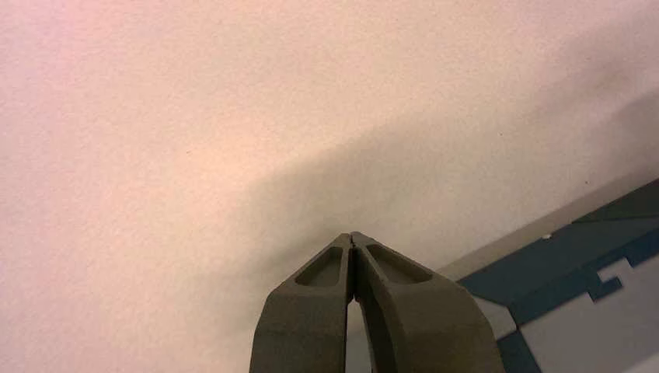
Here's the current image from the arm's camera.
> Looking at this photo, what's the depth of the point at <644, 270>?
15.6 cm
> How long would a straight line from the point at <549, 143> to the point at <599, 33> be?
10.6 cm
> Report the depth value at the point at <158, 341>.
22.6 cm
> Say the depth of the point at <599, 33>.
26.9 cm
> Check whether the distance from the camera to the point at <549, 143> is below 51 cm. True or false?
true
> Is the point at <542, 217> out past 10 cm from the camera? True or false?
true
